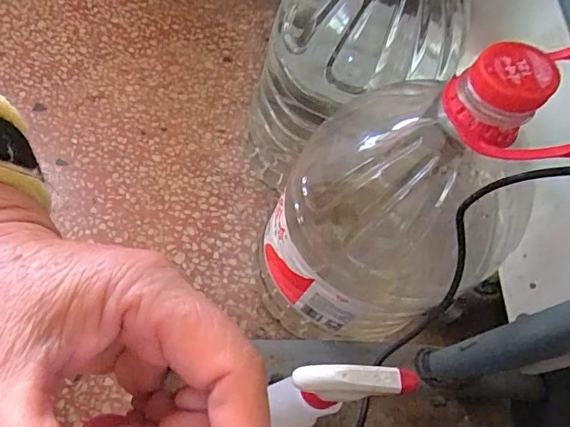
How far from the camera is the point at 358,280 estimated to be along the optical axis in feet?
1.56

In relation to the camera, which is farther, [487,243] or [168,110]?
[168,110]

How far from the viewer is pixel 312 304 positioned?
56.2cm

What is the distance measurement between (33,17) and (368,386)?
0.88 m

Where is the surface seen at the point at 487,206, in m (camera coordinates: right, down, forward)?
(0.157, -0.001, 0.431)

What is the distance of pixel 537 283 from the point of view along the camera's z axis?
545mm

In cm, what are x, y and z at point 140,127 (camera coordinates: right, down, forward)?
(-24.9, -14.5, 77.8)

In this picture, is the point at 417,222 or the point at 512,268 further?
the point at 512,268

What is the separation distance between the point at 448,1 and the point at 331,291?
0.37m

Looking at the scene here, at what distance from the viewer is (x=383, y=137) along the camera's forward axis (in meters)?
0.49

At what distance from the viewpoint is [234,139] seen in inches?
32.45

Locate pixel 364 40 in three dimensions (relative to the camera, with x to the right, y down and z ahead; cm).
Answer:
(10.7, -25.6, 79.1)

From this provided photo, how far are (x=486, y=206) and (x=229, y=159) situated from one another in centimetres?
45.9

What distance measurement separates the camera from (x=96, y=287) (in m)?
0.12

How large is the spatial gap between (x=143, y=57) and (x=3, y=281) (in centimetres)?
82.0

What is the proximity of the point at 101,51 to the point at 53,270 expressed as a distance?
2.733ft

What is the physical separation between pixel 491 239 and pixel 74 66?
71.3 centimetres

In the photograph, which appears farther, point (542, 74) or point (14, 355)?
point (542, 74)

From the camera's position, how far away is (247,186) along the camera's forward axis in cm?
78.1

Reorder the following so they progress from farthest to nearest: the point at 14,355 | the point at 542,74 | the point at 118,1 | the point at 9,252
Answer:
the point at 118,1, the point at 542,74, the point at 9,252, the point at 14,355

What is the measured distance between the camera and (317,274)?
514mm

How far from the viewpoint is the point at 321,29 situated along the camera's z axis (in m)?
0.61

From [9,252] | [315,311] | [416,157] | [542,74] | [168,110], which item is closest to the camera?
[9,252]
